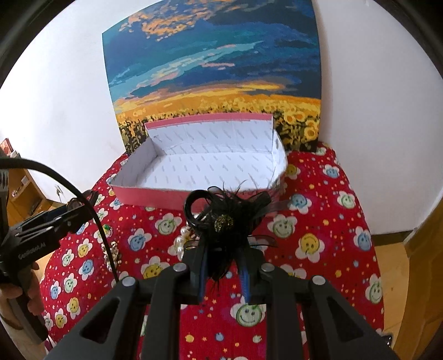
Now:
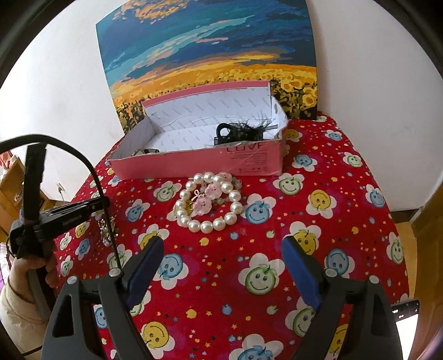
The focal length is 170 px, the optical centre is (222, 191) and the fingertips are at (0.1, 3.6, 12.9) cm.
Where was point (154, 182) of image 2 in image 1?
[156, 212]
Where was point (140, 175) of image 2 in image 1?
[141, 202]
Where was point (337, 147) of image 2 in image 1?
[333, 186]
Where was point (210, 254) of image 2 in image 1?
[207, 289]
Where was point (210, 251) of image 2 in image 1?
[207, 287]
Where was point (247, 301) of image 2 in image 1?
[236, 330]
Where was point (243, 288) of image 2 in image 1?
[234, 320]
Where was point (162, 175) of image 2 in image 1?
[163, 206]
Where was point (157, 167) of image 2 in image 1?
[158, 199]
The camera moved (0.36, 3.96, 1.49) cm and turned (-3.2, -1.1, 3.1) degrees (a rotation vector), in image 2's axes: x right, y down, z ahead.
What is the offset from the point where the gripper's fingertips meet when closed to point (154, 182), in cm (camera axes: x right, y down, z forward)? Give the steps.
In image 1: (156, 212)
Lens distortion: too large to triangulate
Depth ≈ 24.9 cm
Right of the camera ≈ -10.5 cm
Down from the camera ≈ -1.5 cm
From the fingertips = (right, down, depth) - fingertips = (-10.5, -1.5, 24.9) - (0.1, 3.6, 12.9) = (-10.6, -5.1, 12.0) cm
Between the fingers? no
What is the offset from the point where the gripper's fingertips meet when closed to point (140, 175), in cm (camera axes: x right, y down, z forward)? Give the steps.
In image 1: (141, 202)
Lens distortion: too large to triangulate
Depth ≈ 25.4 cm
Right of the camera ≈ -13.4 cm
Down from the camera ≈ -2.7 cm
From the fingertips = (right, down, depth) - fingertips = (-13.4, -2.7, 25.4) - (0.1, 3.6, 12.9) = (-13.5, -6.3, 12.5) cm
Between the fingers? no
